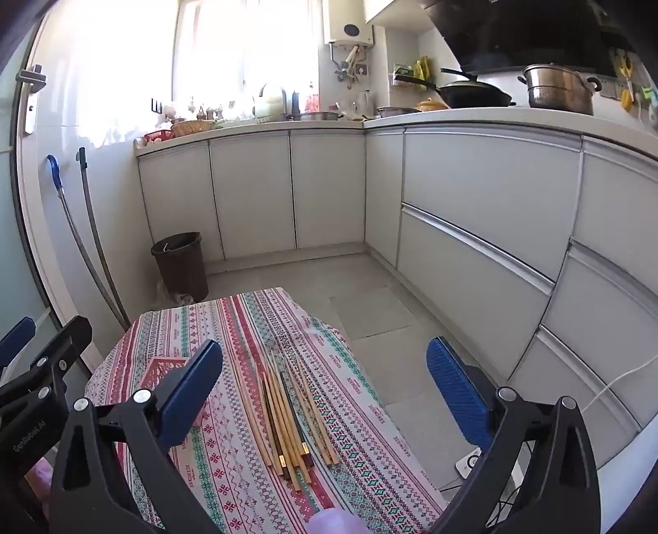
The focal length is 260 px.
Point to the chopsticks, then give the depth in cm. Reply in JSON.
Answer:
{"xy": [287, 419], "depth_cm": 35.0}

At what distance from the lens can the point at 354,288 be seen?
1209mm

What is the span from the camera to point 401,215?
41.59 inches

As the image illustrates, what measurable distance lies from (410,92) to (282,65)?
0.953 m

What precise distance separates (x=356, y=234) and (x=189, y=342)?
115.1 cm

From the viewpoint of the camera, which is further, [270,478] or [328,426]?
[328,426]

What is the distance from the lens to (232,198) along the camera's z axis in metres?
1.197

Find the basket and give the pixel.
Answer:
[163, 370]

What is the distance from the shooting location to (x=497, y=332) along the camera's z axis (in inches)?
23.74

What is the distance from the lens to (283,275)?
134.5 cm

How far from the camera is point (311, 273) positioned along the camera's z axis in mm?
1362

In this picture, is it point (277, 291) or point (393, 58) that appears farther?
point (393, 58)

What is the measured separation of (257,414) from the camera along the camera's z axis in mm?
359

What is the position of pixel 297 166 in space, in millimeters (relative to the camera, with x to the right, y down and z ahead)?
(-159, -514, 1219)

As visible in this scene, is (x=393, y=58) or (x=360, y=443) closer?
(x=360, y=443)

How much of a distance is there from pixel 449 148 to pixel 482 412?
819 mm

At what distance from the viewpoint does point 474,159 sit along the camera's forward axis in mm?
591

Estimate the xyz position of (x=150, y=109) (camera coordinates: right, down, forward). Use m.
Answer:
(-1.055, -0.944, 1.012)

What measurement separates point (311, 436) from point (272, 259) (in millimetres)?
1165
